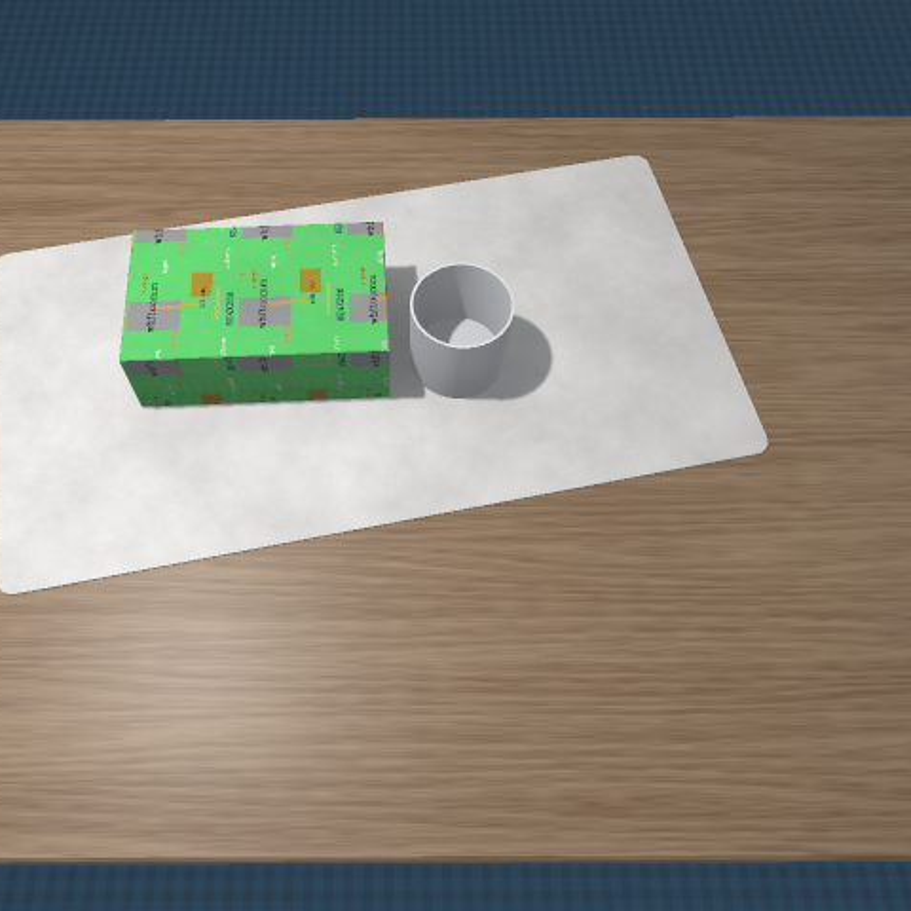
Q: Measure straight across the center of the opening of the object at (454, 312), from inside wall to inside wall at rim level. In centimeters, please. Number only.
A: 6
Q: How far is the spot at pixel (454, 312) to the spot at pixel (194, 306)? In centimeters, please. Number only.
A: 18
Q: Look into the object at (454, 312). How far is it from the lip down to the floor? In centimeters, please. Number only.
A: 6
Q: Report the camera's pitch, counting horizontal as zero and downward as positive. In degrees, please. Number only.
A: 63
